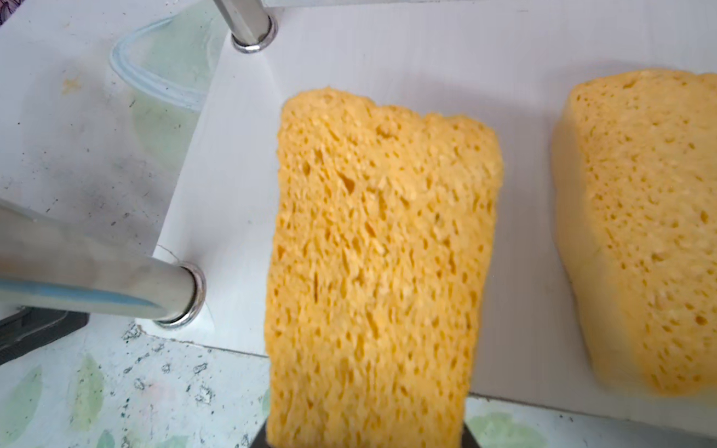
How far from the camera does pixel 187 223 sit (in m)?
0.198

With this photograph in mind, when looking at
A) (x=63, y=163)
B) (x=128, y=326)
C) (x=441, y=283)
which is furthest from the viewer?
(x=63, y=163)

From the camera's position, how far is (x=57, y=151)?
1.074 feet

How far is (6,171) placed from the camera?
33.1 cm

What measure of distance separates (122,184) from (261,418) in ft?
0.682

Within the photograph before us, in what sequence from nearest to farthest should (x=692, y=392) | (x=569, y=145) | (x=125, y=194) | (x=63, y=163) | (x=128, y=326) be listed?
(x=692, y=392), (x=569, y=145), (x=128, y=326), (x=125, y=194), (x=63, y=163)

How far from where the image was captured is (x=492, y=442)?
195 millimetres

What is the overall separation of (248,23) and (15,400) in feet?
0.932

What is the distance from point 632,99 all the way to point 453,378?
13.1 cm

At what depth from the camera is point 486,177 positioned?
0.266 feet

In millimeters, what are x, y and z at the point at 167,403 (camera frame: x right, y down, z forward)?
(-121, 106, 236)

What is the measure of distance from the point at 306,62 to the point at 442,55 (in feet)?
0.260

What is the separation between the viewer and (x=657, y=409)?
13.4cm

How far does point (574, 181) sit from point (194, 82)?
0.307 m

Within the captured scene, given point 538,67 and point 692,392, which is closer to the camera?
point 692,392

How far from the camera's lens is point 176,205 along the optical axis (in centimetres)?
20.2

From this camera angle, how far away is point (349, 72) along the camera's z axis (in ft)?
0.689

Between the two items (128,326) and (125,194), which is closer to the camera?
(128,326)

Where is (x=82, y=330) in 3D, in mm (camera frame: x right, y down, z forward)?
(-195, 70, 264)

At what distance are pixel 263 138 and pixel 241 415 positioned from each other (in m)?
0.154

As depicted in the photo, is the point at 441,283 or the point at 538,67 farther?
the point at 538,67

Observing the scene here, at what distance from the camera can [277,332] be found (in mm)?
79

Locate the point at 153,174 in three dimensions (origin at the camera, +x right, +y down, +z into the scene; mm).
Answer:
(-164, -37, 298)
